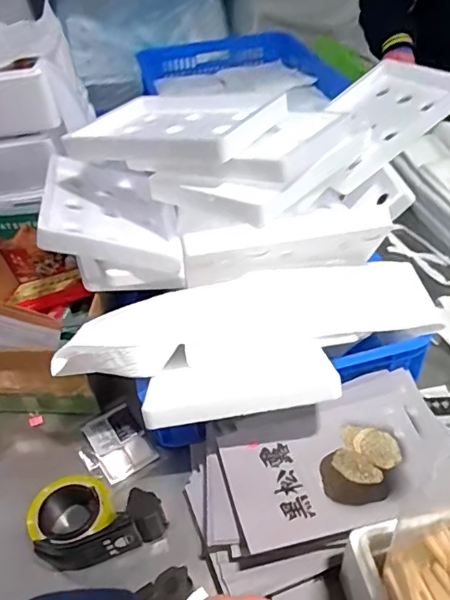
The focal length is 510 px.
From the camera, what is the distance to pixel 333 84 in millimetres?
1254

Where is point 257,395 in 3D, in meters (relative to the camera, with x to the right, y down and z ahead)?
(0.036, 0.107, 0.568)

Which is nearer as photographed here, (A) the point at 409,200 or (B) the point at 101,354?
(B) the point at 101,354

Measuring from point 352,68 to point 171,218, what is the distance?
73.0 centimetres

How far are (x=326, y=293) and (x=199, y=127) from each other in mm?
317

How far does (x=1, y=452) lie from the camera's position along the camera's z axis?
28.98 inches

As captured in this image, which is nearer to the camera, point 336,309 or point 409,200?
point 336,309

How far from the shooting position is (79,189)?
84.1 cm

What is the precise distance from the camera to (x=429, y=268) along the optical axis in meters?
0.94

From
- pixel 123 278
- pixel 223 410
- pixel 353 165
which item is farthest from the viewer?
pixel 353 165

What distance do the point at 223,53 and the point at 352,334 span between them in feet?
3.52

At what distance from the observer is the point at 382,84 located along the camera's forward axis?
0.94m

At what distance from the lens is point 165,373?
2.218 feet

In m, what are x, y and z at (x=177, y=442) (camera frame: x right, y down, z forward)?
(-0.066, 0.199, 0.696)

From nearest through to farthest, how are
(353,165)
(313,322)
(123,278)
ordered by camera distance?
(313,322) < (123,278) < (353,165)

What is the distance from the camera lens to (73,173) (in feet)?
2.91

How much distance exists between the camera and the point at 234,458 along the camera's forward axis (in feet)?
2.04

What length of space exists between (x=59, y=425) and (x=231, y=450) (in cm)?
28.8

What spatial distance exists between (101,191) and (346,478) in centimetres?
58.8

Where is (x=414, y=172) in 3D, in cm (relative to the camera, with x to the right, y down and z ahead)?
(35.8, -23.7, 99.9)

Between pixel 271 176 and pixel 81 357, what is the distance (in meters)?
0.31

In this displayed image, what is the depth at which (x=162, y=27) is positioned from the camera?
192.8 centimetres

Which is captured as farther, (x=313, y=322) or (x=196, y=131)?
(x=196, y=131)
